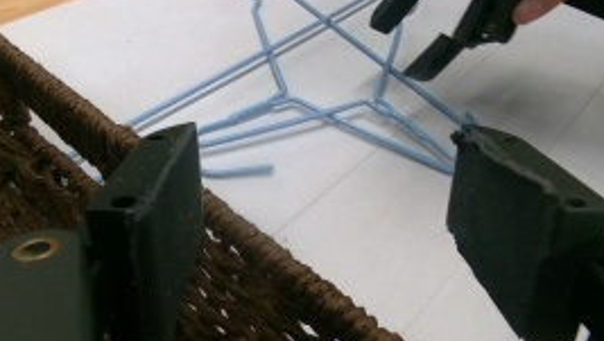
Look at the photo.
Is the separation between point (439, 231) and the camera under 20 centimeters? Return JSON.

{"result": false}

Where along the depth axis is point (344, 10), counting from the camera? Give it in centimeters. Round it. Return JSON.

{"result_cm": 48}

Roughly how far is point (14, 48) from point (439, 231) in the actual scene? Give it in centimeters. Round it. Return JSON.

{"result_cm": 25}

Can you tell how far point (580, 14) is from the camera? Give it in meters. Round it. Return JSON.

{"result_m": 0.53}

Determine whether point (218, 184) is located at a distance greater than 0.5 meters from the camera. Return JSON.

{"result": false}

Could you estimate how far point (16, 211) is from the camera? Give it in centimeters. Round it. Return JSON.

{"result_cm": 27}

